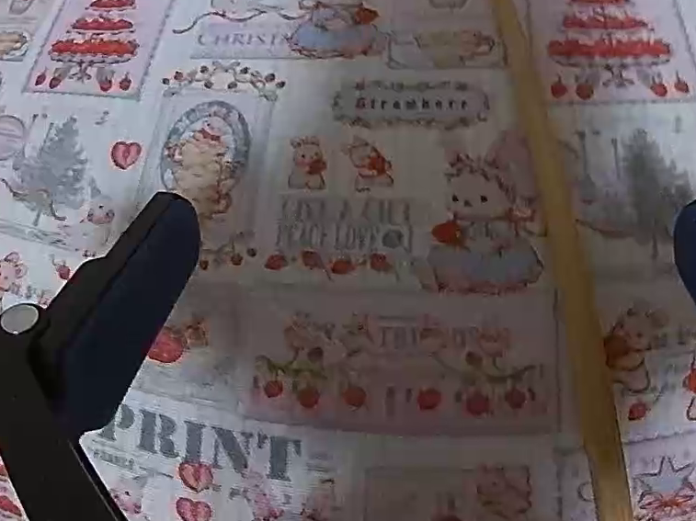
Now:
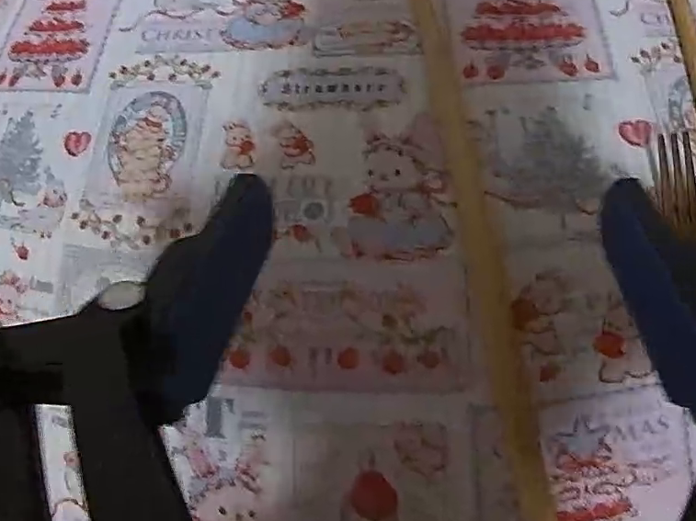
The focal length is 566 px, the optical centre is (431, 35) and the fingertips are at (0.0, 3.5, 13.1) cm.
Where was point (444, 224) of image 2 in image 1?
[533, 254]
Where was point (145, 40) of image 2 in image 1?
[202, 44]
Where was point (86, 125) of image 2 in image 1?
[136, 134]
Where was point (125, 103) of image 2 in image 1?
[180, 112]
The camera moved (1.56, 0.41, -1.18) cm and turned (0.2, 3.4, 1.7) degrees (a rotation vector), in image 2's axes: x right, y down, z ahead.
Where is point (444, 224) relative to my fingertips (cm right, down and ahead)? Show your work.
In image 1: (533, 254)
Lens distortion: too large to triangulate
Estimated depth ≈ 14.4 cm
Right of the camera ≈ 0.3 cm
Down from the camera ≈ 5.0 cm
From the fingertips = (right, down, depth) - fingertips = (0.3, 5.0, 14.4) - (0.0, 3.5, 13.1) = (0.3, 1.5, 1.3) cm
If I closed now, would that point be between the fingertips? no
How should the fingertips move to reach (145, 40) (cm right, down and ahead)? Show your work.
In image 1: (202, 44)
Lens distortion: too large to triangulate
Estimated depth ≈ 18.2 cm
Right of the camera ≈ -10.1 cm
Down from the camera ≈ 0.2 cm
From the fingertips = (right, down, depth) - fingertips = (-10.1, 0.2, 18.2) - (0.0, 3.5, 13.1) = (-10.1, -3.3, 5.1) cm
If I closed now, would that point be between the fingertips? no
